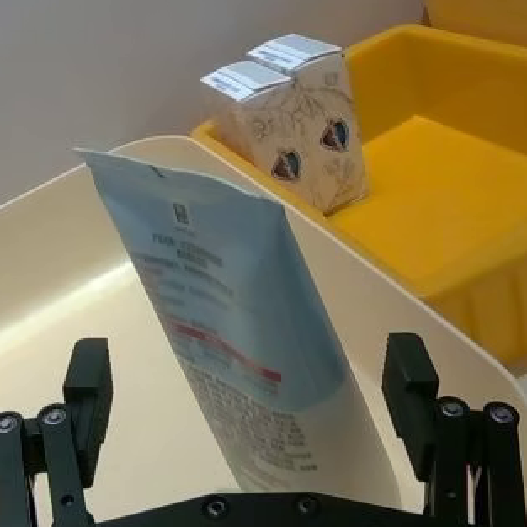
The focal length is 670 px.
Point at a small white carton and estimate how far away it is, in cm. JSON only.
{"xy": [315, 63], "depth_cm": 37.5}
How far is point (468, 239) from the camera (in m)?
0.37
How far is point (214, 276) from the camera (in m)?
0.16
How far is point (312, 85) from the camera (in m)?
0.38
